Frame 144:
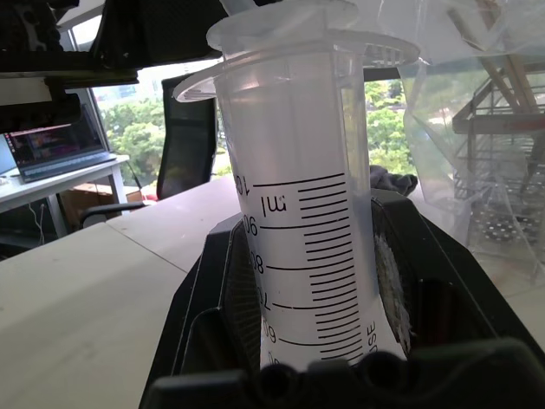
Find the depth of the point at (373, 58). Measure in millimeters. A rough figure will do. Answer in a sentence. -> The range from the camera to the point at (373, 58) is 82 mm.
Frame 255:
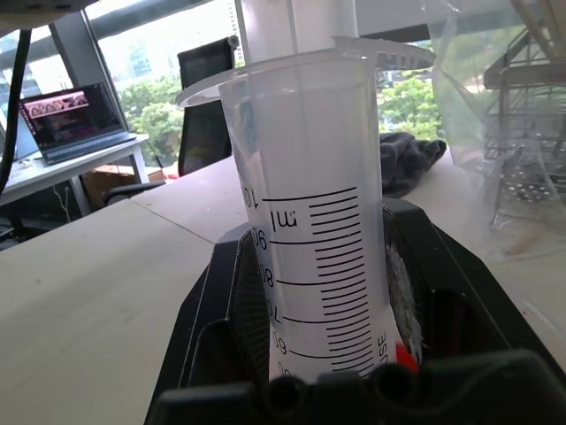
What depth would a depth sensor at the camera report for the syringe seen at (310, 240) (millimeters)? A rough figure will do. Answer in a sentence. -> The distance from the camera to the syringe seen at (310, 240) comes out to 80 mm.
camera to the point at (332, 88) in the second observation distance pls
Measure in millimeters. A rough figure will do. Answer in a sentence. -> From where the picture was taken, the point at (332, 88) in the second observation is about 74 mm away.
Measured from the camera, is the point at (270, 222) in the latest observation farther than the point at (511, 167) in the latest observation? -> Nope
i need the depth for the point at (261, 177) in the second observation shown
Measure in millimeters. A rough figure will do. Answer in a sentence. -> In camera coordinates, the point at (261, 177) in the second observation shown has a depth of 82 mm.
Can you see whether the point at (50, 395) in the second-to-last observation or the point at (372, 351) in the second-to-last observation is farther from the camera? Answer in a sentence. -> Of the point at (50, 395) in the second-to-last observation and the point at (372, 351) in the second-to-last observation, the more distant from the viewpoint is the point at (50, 395) in the second-to-last observation.
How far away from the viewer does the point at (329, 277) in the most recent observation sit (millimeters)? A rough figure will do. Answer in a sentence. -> Seen from the camera, the point at (329, 277) in the most recent observation lies at a depth of 83 mm.
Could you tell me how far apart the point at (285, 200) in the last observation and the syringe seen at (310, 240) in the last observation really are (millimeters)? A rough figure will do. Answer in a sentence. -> In the real scene, the point at (285, 200) in the last observation and the syringe seen at (310, 240) in the last observation are separated by 11 mm, point to point.
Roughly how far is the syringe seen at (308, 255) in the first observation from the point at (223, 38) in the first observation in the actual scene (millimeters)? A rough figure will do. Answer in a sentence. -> The distance from the syringe seen at (308, 255) in the first observation to the point at (223, 38) in the first observation is 55 mm.
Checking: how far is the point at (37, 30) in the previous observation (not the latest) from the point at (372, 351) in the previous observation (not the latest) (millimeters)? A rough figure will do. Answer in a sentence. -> A straight line from the point at (37, 30) in the previous observation (not the latest) to the point at (372, 351) in the previous observation (not the latest) would be 137 mm long.
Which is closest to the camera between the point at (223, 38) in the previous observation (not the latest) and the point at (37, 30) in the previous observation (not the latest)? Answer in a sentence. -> Depth-wise, of the point at (223, 38) in the previous observation (not the latest) and the point at (37, 30) in the previous observation (not the latest), the nearer is the point at (223, 38) in the previous observation (not the latest).
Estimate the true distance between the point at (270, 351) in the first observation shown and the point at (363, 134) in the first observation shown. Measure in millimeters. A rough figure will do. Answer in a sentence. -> The Euclidean distance from the point at (270, 351) in the first observation shown to the point at (363, 134) in the first observation shown measures 64 mm.
